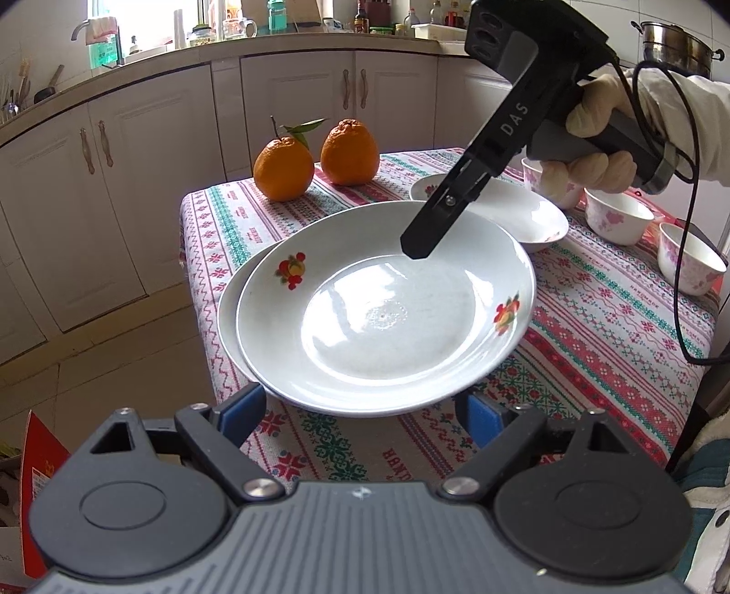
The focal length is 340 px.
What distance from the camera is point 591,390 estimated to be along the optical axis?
0.188 metres

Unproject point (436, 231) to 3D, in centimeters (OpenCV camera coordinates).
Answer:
(3.7, -3.8, 16.4)

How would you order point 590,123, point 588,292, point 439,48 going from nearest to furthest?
1. point 590,123
2. point 588,292
3. point 439,48

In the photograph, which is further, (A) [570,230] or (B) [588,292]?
(A) [570,230]

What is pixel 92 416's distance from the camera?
2.469 ft

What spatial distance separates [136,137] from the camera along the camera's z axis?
2.334ft

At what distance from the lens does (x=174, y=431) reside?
0.277 feet

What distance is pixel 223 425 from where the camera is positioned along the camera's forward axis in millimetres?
99

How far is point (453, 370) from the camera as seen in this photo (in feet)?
0.533

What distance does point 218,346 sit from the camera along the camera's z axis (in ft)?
0.731

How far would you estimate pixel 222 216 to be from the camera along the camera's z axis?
0.374 metres

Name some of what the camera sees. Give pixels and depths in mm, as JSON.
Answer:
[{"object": "desk", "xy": [607, 315], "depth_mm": 245}]

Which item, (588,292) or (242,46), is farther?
(242,46)

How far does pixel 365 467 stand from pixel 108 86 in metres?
1.027

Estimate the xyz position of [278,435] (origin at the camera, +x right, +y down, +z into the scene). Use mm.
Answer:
(-45, 69, 171)

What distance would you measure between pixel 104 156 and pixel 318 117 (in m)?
0.688

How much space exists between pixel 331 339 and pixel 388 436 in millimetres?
64

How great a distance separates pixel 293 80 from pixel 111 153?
59.1cm
